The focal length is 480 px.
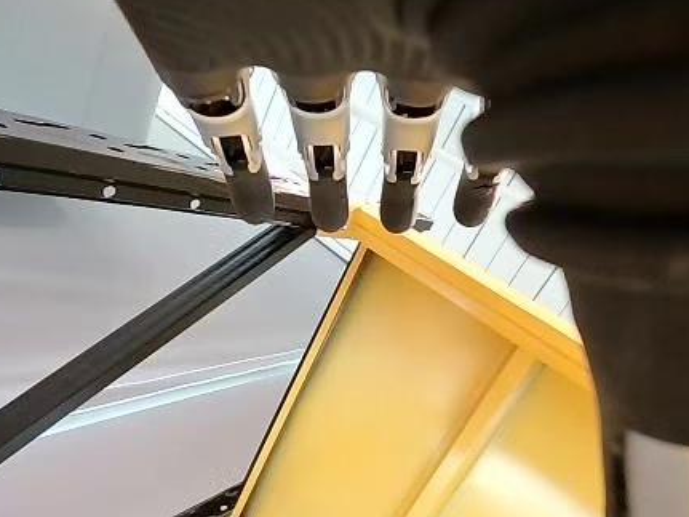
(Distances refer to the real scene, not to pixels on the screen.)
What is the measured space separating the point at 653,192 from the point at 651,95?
0.40 inches

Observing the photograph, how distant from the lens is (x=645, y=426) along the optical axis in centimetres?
6.2

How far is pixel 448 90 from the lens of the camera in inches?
4.18

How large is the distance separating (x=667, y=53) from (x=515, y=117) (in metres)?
0.017

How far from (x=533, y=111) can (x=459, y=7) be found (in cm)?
1.5

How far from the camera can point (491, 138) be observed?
6.5 centimetres

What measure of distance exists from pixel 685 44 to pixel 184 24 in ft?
0.218

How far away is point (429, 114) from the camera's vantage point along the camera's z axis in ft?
0.385

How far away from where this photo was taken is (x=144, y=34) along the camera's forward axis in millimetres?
81

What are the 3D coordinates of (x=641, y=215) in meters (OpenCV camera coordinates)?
(0.035, -0.005, 0.055)

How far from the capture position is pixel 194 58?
0.085 m

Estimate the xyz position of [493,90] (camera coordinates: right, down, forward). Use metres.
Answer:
(0.019, -0.022, 0.064)

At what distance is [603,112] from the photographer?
53 mm

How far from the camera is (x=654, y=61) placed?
5.0 centimetres

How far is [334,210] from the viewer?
0.614 feet

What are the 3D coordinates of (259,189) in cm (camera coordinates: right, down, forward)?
(-2.8, -2.2, 16.5)
